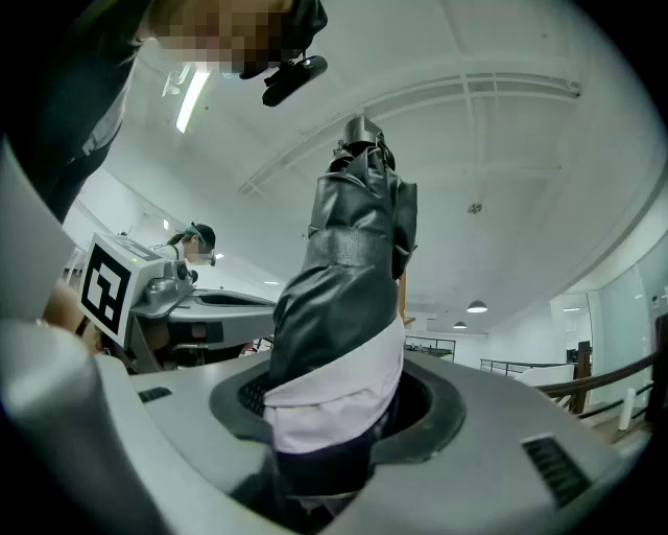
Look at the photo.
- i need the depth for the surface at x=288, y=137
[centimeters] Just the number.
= 192.8
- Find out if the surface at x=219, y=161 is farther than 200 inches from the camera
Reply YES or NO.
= NO
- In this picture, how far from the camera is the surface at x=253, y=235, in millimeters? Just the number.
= 4020
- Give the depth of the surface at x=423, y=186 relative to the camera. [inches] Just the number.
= 90.1
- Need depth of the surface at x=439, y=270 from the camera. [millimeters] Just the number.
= 4123
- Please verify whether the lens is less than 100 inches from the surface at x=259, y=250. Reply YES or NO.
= NO
